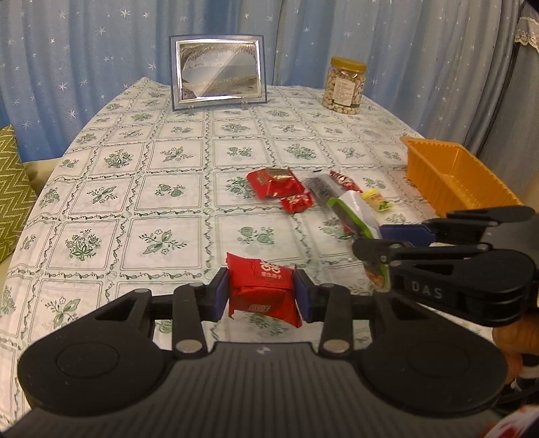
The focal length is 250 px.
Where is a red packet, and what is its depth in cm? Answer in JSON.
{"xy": [261, 286], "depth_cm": 13.7}
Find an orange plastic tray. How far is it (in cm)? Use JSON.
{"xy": [455, 175], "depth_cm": 42.5}
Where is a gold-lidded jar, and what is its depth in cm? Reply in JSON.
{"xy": [345, 83], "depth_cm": 54.1}
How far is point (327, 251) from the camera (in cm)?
26.5
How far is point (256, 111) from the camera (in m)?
0.529
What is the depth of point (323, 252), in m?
0.264
